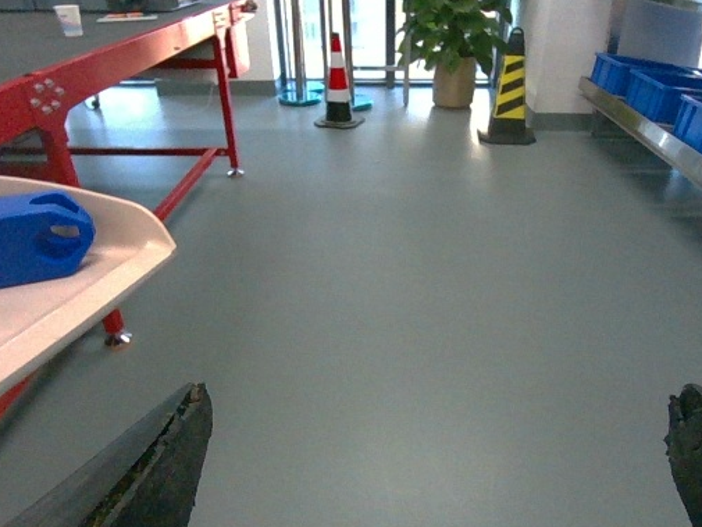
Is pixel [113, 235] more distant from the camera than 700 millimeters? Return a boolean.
false
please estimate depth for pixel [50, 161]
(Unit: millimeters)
1438 millimeters
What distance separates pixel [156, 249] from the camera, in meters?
0.360 meters
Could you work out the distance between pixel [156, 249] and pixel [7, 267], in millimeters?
81 millimeters
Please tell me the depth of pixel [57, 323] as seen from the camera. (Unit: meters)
0.288 meters
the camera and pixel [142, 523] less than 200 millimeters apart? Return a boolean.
true
